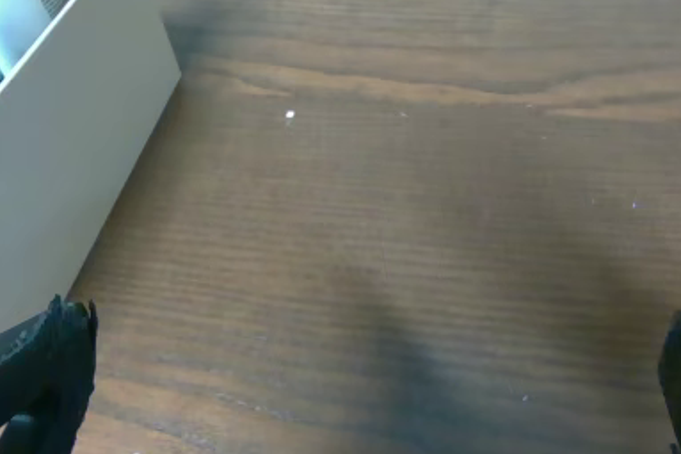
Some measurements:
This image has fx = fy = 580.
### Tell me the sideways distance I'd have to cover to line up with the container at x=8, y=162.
5.1 inches left, roughly.

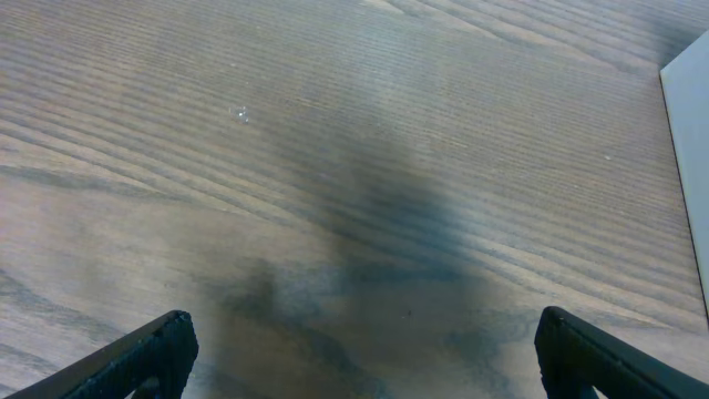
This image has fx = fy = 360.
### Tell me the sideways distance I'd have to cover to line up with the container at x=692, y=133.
8.2 inches right, roughly.

